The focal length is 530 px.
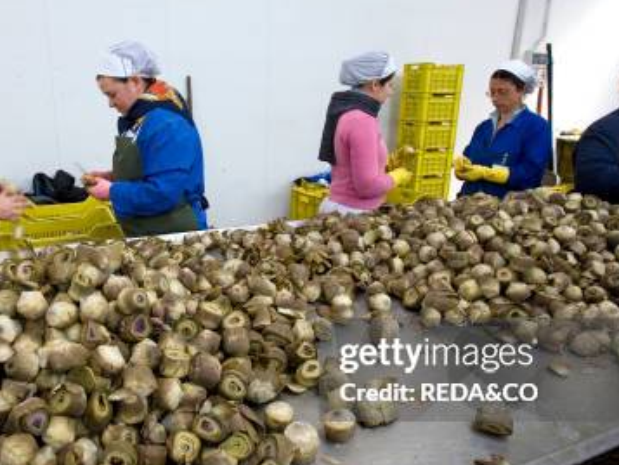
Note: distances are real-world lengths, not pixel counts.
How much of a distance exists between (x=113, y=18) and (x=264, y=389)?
146 inches

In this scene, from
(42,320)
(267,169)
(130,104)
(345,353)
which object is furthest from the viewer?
(267,169)

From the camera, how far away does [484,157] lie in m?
3.76

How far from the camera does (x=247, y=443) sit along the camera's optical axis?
1196 millimetres

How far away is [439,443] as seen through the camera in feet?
4.55

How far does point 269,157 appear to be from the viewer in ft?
17.2

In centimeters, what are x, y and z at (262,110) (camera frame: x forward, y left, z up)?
(507, 46, 115)

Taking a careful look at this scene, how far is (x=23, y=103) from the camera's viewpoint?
3.85m

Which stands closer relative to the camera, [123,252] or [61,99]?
[123,252]

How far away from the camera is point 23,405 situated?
1122 millimetres

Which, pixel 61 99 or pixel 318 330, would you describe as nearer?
pixel 318 330

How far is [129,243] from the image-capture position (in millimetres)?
2200

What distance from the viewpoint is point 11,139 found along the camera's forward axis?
12.7 feet

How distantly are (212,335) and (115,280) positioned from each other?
1.09ft

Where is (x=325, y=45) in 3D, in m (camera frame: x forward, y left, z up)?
(5.28, -0.12, 1.78)

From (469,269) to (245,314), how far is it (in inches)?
36.1

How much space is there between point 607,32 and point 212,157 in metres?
5.53

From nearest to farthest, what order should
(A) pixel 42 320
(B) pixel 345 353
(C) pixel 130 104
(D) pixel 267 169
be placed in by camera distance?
(A) pixel 42 320, (B) pixel 345 353, (C) pixel 130 104, (D) pixel 267 169

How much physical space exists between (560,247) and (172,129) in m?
1.75

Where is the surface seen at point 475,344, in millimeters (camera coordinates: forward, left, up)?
(1781, -513, -355)

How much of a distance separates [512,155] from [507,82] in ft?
1.47

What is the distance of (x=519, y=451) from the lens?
1383mm

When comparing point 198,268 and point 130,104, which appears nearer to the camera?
point 198,268
